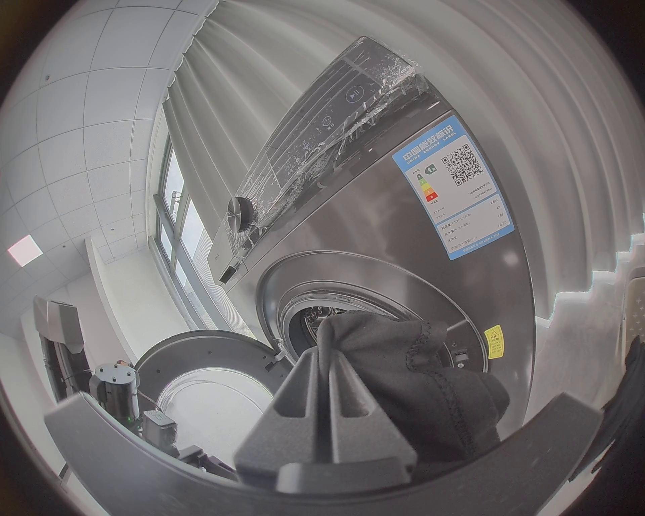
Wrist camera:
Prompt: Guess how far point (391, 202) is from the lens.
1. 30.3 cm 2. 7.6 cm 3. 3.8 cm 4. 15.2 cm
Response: 4.

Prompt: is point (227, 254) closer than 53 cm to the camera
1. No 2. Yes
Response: 2.

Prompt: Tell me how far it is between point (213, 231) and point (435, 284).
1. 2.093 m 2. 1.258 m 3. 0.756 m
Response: 2.

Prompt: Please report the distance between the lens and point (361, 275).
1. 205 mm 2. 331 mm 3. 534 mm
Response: 1.

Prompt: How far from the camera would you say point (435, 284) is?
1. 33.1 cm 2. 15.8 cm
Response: 2.

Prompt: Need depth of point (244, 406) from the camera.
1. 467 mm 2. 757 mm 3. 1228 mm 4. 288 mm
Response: 4.

